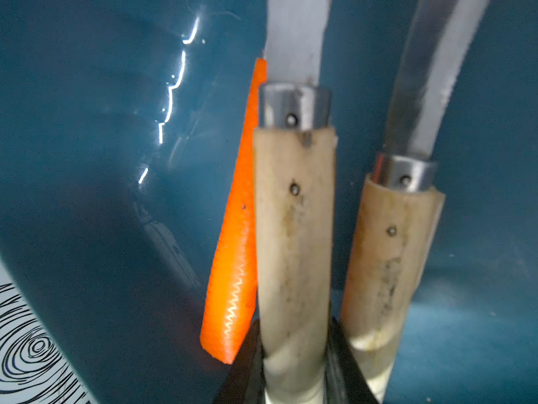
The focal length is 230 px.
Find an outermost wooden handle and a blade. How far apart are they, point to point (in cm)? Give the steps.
Outermost wooden handle: pixel (397, 216), depth ≈ 6.3 cm
Blade: pixel (446, 20), depth ≈ 5.3 cm
Offset across the image ≈ 4.4 cm
Depth offset = 6.3 − 5.3 = 1.0 cm
Distance = √(offset across the image² + depth offset²) = √(4.4² + 1.0²) = 4.5 cm
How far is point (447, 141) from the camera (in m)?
0.070
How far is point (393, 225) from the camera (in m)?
0.064
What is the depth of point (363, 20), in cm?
6.9
